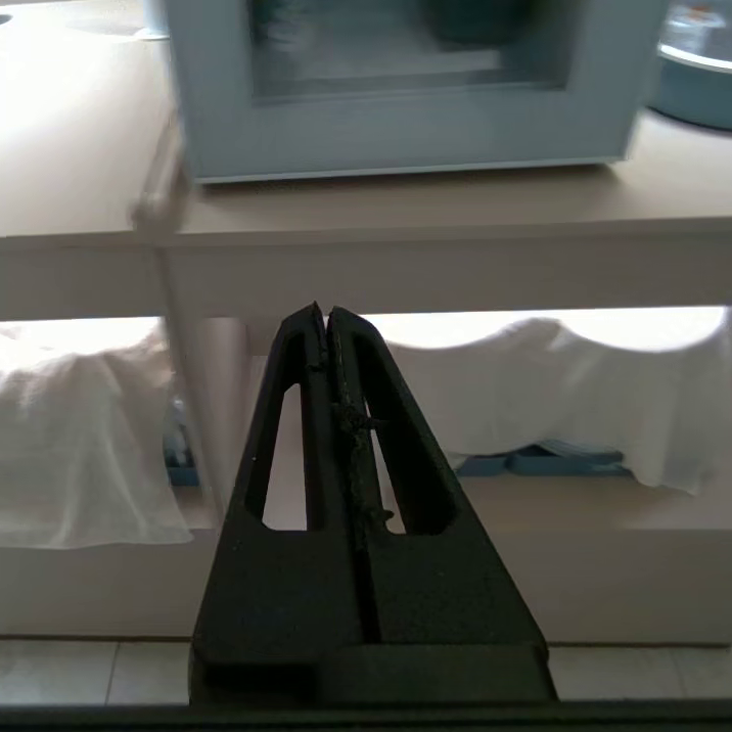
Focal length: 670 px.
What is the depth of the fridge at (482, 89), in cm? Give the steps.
Real size ≈ 38.4 cm
Endpoints: (178, 89), (648, 89)
Size in the image = 648 - 178 = 470 px
Distance from the camera = focal length · real size / size in the image = 670 · 38.4 / 470 = 54.7 cm
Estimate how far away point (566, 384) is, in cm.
83.0
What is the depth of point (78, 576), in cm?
105.5
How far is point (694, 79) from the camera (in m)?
0.63
